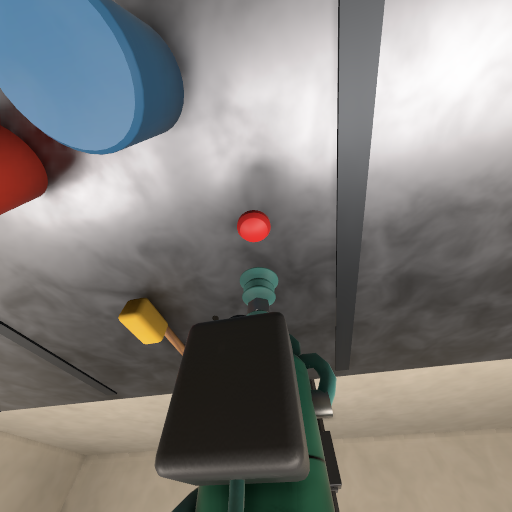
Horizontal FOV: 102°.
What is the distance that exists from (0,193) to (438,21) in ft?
0.962

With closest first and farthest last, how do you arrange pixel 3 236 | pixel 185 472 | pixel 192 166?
pixel 185 472, pixel 192 166, pixel 3 236

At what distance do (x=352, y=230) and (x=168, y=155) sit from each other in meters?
0.175

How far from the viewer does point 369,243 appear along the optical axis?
0.215m

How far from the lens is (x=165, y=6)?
0.381 feet

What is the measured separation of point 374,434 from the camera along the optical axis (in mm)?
3777

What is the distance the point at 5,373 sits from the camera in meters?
0.387

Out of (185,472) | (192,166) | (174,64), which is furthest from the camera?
(192,166)

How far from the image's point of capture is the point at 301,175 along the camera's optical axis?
0.173 m

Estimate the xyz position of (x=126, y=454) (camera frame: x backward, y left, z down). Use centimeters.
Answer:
(-450.2, 280.8, 430.4)

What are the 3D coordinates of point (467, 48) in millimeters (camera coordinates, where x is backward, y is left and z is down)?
(-127, -130, -127)

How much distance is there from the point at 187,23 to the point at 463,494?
5788mm

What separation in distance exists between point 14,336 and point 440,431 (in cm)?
579.9

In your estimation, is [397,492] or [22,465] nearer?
[397,492]

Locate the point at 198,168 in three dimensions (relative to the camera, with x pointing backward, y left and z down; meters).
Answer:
(-0.169, 0.047, -0.071)

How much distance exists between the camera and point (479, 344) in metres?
0.337

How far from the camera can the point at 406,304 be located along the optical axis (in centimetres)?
27.5

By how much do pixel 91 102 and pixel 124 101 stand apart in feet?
0.046

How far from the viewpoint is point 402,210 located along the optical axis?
0.193m

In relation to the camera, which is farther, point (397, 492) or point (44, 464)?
point (44, 464)

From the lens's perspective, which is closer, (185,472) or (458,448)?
(185,472)

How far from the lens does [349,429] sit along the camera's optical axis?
3.569 meters

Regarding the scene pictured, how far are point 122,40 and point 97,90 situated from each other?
0.021 m
